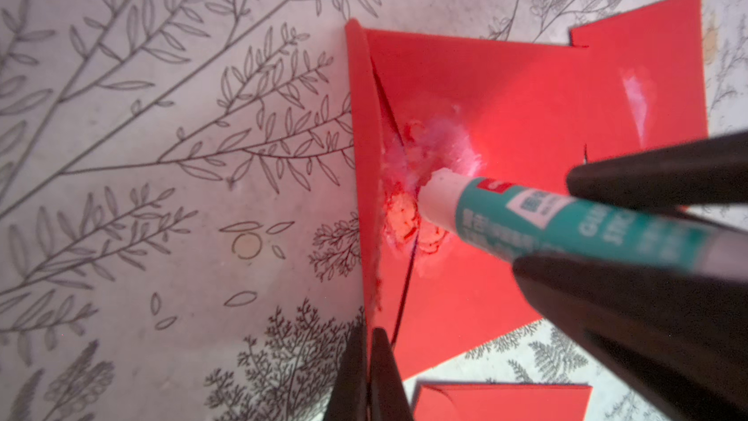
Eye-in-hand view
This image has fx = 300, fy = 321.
| the red envelope located at 448,404 left-right relation to gripper | right |
| sensor-to-red envelope located at 448,404 distance | 10.9 cm |
| Up/down (gripper camera) from the gripper's centerline to the red envelope located at 448,404 | down |
